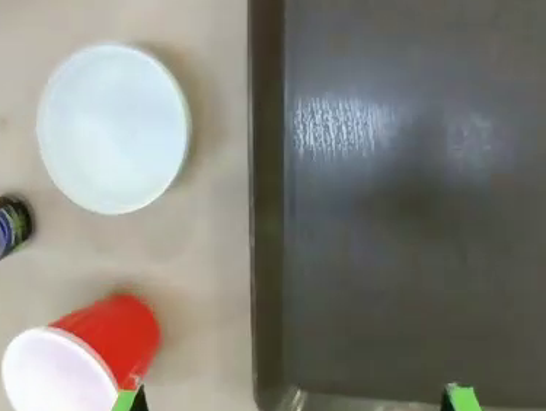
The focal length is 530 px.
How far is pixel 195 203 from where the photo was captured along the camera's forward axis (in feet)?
1.29

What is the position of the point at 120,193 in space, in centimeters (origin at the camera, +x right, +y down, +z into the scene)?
(-11.9, -1.1, 40.0)

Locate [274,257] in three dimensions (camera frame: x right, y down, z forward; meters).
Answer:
(0.001, 0.037, 0.375)

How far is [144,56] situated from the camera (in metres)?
0.34

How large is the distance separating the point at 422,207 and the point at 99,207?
239 millimetres

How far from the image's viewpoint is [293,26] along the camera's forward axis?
345 mm

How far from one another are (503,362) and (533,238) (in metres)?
0.10

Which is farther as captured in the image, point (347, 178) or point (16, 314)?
point (16, 314)

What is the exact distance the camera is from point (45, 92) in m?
0.38

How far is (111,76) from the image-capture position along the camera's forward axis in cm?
38.1

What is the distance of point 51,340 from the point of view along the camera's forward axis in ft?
1.07

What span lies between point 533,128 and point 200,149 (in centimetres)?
23.4

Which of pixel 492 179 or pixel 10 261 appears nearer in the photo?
pixel 492 179

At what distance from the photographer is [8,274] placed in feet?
1.48

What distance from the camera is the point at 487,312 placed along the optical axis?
0.36 metres

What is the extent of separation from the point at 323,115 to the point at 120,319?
0.696ft
